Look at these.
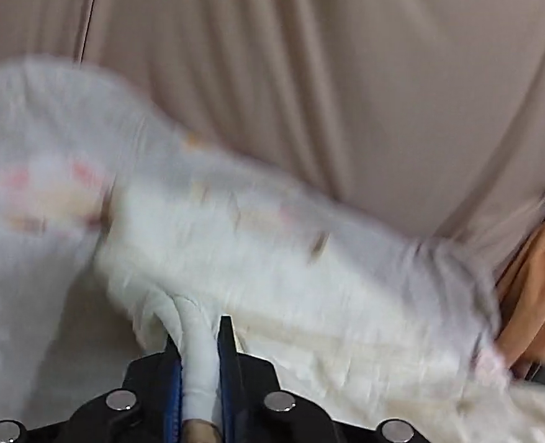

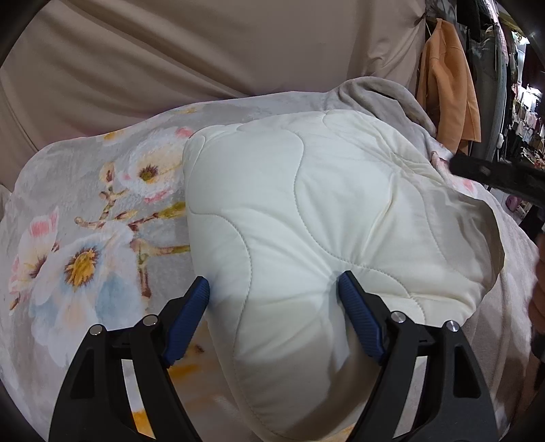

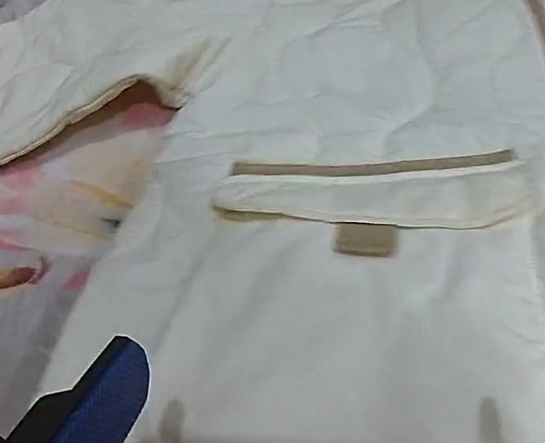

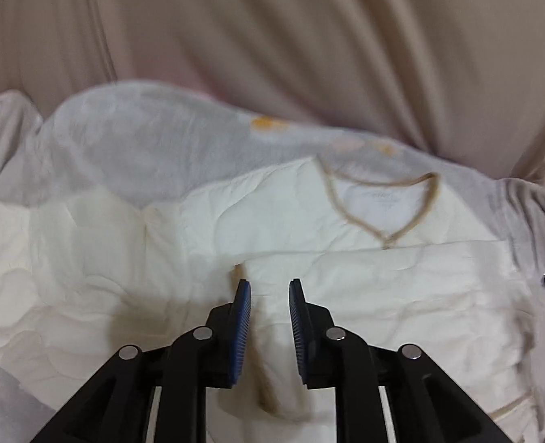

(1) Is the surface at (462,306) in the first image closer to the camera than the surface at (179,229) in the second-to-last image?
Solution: no
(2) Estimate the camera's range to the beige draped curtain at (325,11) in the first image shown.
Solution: 62.2 cm
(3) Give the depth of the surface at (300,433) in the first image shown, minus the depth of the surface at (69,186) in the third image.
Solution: -21.9 cm
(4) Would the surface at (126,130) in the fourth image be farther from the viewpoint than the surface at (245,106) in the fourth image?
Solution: no
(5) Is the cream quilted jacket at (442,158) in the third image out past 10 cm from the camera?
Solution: yes
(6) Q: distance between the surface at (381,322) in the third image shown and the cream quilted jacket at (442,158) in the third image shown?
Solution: 11.3 cm
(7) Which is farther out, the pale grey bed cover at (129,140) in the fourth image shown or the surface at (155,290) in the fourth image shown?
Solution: the pale grey bed cover at (129,140) in the fourth image shown
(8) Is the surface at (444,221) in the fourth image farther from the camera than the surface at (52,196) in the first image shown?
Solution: no
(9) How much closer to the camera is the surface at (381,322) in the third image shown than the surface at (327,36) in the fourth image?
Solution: 7.9 cm
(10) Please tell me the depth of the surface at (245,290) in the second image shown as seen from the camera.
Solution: 10.6 cm
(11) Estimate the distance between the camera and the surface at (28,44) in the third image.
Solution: 42.8 cm
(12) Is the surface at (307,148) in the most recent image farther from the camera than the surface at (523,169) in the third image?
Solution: yes
